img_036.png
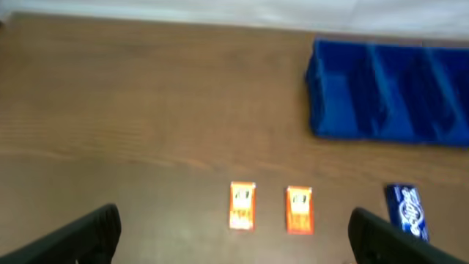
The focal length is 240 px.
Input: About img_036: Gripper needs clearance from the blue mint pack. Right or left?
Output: left
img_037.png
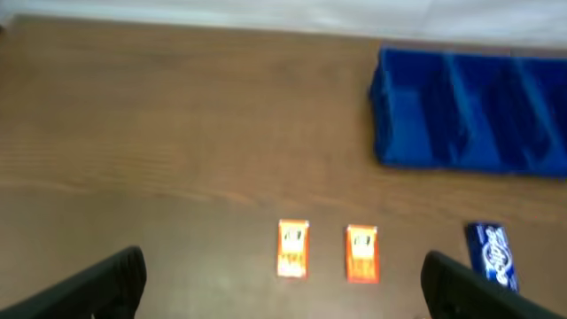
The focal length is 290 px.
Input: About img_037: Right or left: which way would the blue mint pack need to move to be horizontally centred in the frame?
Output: left
